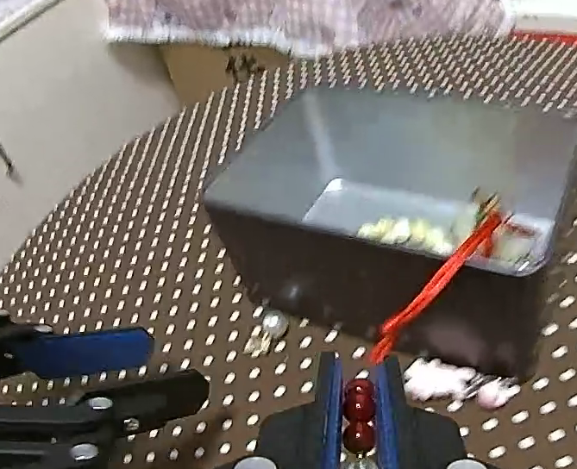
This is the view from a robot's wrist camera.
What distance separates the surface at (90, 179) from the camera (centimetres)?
Roughly 40.5 centimetres

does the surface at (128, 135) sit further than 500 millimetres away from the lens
Yep

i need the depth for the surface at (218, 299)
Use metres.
Roughly 0.271 metres

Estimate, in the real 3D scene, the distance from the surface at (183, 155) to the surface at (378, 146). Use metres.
Roughly 0.173 metres

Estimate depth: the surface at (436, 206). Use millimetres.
Roughly 271 millimetres

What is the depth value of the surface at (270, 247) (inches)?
Roughly 8.4 inches

